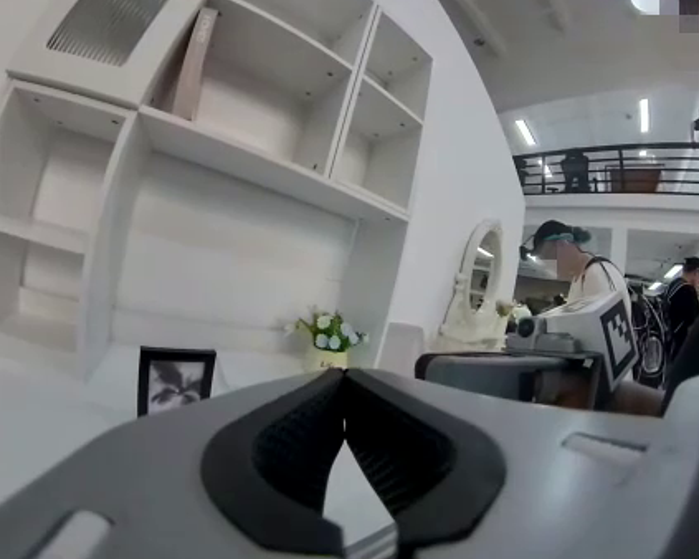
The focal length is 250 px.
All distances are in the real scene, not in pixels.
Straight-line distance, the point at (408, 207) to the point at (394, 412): 71.6 cm.
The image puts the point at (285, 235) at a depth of 77.5 cm.
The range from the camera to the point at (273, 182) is 63.3 cm.
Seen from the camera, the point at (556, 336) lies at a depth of 17.4 cm.
